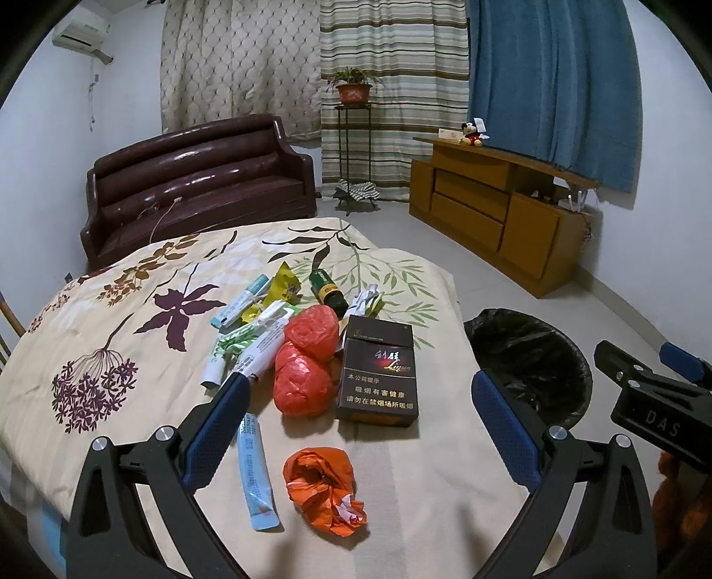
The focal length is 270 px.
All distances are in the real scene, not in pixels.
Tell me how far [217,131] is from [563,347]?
2691 millimetres

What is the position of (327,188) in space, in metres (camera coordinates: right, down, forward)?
(-0.329, -1.111, 2.557)

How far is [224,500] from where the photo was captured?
130mm

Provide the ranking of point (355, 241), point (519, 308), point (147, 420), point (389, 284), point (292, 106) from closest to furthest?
1. point (147, 420)
2. point (389, 284)
3. point (355, 241)
4. point (519, 308)
5. point (292, 106)

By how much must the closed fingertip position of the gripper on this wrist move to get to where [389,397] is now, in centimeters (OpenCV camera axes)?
(2.0, 3.3, 5.0)

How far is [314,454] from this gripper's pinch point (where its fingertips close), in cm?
5.9

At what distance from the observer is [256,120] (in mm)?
2007

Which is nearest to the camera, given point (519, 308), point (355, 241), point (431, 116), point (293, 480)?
point (293, 480)

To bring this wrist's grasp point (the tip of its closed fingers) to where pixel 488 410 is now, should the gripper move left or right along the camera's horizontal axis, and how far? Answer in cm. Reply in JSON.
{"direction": "right", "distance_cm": 5.0}

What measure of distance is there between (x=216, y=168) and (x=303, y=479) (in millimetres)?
2520

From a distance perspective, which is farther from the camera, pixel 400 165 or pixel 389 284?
pixel 400 165

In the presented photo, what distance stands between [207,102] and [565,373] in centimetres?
301.5

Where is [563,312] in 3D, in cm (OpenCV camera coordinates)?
(110.4, 7.1, 118.5)

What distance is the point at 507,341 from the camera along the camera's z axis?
447 millimetres

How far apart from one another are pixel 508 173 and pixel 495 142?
784mm

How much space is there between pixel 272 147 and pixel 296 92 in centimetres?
63.1

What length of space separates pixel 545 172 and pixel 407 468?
1.424m

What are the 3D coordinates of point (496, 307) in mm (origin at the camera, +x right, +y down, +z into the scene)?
(683, 36, 1249)

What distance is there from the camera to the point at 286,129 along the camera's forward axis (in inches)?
88.70

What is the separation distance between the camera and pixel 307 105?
2.155 m

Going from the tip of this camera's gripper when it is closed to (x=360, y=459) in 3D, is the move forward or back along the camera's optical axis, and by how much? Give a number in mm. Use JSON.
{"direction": "forward", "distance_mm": 35}

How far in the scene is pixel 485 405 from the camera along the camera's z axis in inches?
3.72

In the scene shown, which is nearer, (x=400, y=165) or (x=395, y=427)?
(x=395, y=427)

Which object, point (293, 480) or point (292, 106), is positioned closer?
point (293, 480)

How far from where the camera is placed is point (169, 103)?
156.5 cm

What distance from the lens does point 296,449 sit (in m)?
0.170

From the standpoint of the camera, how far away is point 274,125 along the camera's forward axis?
212.6cm
